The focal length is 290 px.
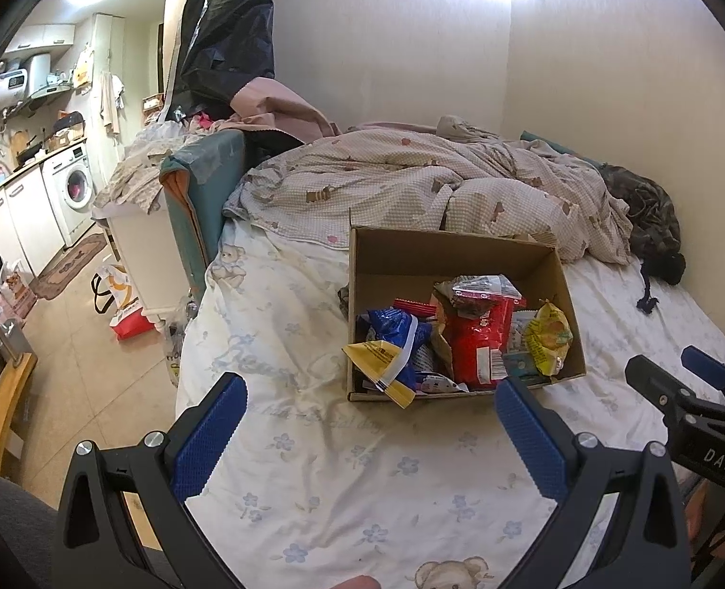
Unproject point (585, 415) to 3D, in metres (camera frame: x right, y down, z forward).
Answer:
(0.305, 0.168, 0.293)

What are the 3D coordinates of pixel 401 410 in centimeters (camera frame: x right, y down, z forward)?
(4.5, 13.6, 32.2)

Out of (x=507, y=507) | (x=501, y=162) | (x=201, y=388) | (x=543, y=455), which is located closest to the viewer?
(x=543, y=455)

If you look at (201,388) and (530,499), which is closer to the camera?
(530,499)

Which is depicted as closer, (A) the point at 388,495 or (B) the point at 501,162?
(A) the point at 388,495

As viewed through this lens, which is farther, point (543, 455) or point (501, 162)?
point (501, 162)

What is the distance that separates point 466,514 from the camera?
220 mm

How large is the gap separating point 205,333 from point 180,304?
55.1cm

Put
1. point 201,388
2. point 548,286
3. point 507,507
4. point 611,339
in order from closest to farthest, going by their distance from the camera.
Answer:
point 507,507 < point 201,388 < point 548,286 < point 611,339

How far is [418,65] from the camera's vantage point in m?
1.29

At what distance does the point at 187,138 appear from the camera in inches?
25.90

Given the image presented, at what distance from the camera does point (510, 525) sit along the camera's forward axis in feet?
0.66

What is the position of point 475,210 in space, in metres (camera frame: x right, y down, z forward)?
(0.233, -0.175, 0.560)

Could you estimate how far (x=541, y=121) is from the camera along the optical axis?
121.7 centimetres

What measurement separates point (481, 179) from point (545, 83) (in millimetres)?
1275

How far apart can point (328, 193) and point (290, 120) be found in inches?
19.71

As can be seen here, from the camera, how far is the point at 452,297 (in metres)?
0.34

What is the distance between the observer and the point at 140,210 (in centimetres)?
60.6

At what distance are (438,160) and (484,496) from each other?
69.7 centimetres

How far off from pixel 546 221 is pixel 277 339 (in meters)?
0.54

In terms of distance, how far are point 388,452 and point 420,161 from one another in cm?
64.9

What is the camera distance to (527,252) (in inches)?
13.95

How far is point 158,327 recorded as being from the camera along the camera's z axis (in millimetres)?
909
